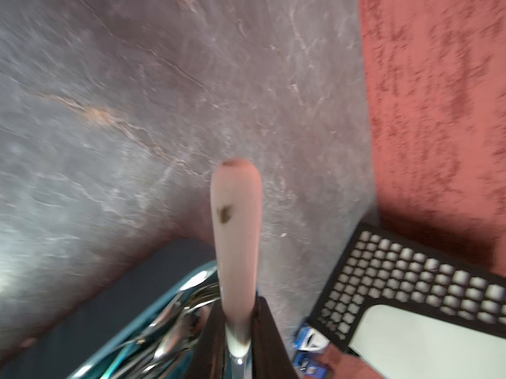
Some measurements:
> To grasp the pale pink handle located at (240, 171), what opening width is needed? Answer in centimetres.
1.3 centimetres wide.
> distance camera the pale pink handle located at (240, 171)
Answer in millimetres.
It's roughly 57 millimetres from the lens.
